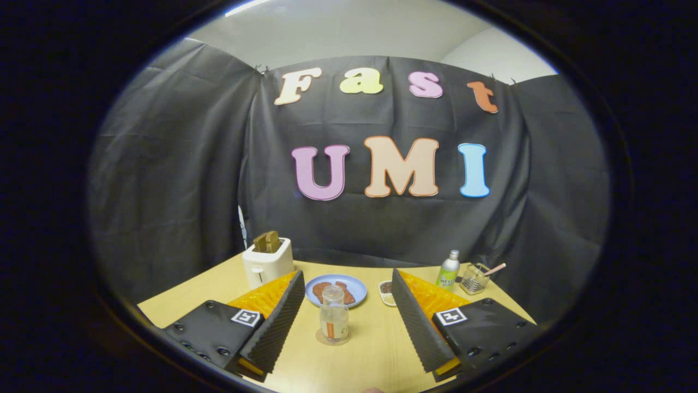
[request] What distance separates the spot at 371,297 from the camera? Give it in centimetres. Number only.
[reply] 49
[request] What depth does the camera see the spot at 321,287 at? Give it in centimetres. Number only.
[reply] 52
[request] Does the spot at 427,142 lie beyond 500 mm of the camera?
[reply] Yep
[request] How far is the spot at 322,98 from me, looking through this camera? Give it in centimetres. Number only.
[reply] 78
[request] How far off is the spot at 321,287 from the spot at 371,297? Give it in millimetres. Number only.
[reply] 165
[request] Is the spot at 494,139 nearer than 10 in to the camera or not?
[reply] Nope
